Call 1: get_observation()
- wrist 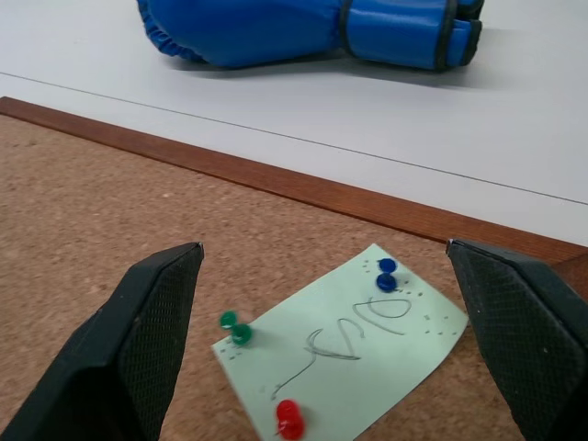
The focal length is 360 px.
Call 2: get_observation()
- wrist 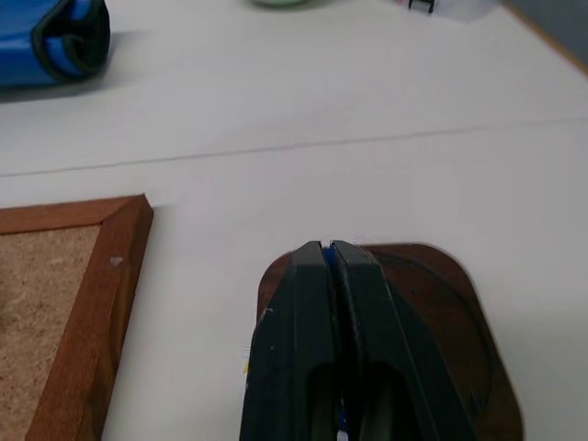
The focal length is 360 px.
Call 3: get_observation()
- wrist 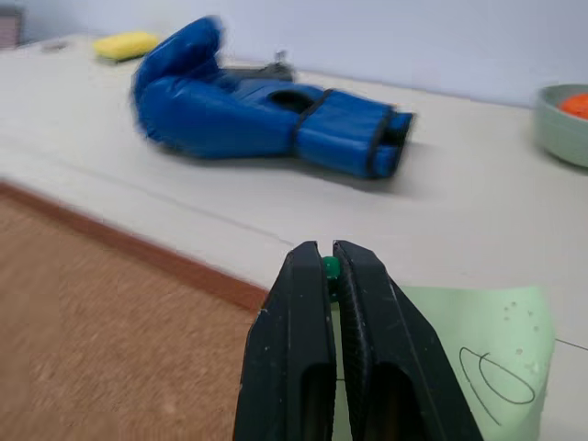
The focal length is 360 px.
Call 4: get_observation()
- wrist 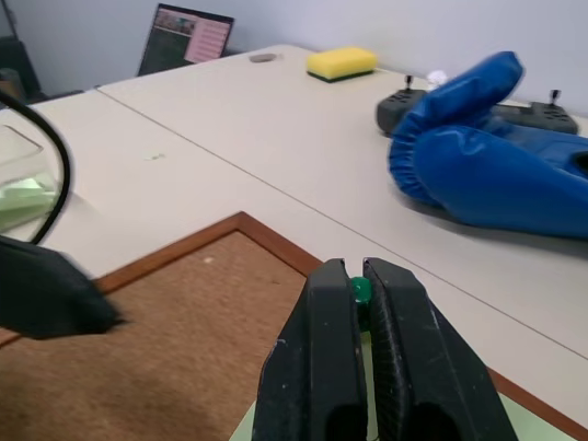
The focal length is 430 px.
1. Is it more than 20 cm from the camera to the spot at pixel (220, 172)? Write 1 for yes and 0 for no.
1
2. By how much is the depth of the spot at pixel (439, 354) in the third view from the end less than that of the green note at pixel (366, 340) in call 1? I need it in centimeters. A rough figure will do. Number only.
6
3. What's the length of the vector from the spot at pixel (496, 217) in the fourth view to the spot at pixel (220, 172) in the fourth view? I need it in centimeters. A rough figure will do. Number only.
26
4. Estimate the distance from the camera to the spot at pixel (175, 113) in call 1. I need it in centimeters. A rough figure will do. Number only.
26
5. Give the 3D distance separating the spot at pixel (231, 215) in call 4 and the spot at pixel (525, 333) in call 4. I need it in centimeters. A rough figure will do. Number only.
24
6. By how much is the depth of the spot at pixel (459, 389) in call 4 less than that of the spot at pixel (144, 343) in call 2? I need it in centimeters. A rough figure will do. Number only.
9
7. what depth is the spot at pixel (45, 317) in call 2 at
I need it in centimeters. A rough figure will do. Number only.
15
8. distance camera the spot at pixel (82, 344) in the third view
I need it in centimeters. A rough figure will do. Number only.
19
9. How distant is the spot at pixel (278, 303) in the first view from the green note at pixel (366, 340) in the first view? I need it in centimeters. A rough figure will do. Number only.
3
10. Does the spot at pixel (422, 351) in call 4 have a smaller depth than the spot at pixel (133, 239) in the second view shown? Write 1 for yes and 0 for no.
1
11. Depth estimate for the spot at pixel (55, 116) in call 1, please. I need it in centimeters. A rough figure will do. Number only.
25
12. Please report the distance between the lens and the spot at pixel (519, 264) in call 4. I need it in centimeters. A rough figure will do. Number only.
29
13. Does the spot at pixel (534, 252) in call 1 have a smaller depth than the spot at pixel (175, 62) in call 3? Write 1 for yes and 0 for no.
1
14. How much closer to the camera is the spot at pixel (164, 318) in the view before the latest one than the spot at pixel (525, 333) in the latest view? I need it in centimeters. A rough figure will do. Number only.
4
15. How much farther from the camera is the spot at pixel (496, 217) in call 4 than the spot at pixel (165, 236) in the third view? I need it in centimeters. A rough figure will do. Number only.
4
